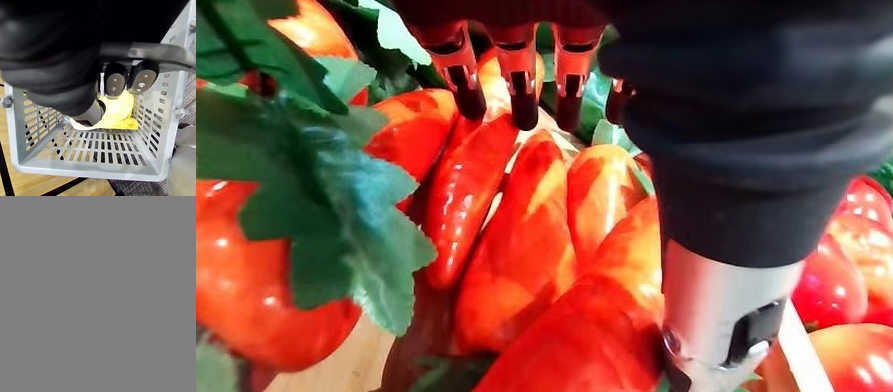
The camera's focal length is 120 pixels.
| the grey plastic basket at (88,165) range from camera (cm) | 24.5 |
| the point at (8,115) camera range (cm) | 21.5 |
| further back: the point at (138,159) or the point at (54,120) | point at (54,120) |
